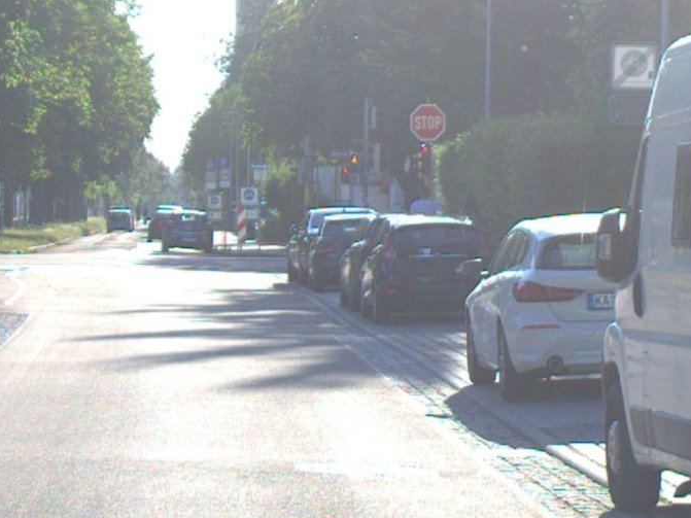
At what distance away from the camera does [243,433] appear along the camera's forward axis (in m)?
23.5

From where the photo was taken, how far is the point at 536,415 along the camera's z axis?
2659 centimetres

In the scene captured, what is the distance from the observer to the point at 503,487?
64.5 feet

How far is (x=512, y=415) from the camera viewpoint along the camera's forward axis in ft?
88.2

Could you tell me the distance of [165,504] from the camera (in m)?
17.9

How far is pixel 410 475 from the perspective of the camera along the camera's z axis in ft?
66.2

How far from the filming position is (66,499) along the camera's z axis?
18141mm

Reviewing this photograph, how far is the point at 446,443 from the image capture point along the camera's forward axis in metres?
23.4
